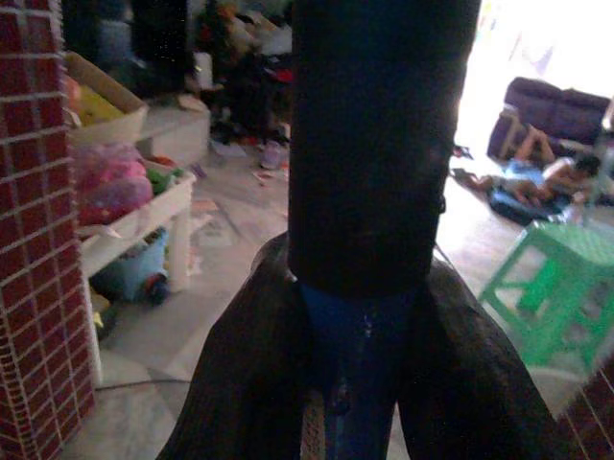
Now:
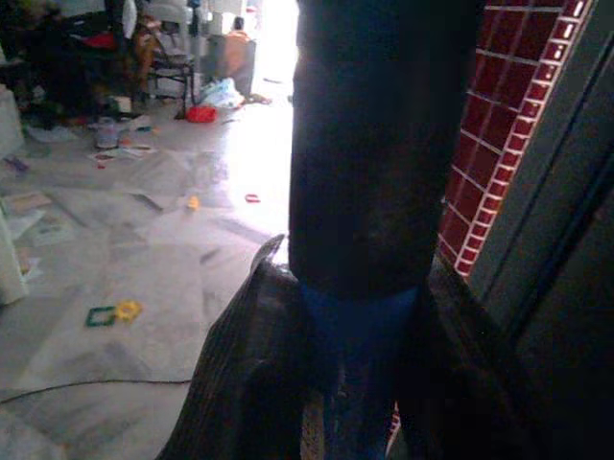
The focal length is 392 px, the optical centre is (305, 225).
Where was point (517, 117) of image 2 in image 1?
out of view
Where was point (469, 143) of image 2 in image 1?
out of view
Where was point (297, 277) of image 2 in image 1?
on the gripper
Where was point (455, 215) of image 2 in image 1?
out of view
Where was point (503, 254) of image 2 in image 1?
out of view
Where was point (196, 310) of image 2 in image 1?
hidden
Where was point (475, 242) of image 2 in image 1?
out of view
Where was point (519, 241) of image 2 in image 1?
out of view
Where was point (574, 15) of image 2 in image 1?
out of view
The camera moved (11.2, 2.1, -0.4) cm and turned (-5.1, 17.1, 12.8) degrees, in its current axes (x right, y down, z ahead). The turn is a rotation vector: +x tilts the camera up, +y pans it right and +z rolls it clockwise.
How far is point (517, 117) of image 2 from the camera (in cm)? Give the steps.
In image 1: out of view, so can't triangulate
Depth by eye ≈ 45.3 cm
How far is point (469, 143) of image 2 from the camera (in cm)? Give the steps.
In image 1: out of view, so can't triangulate
Depth by eye ≈ 53.7 cm
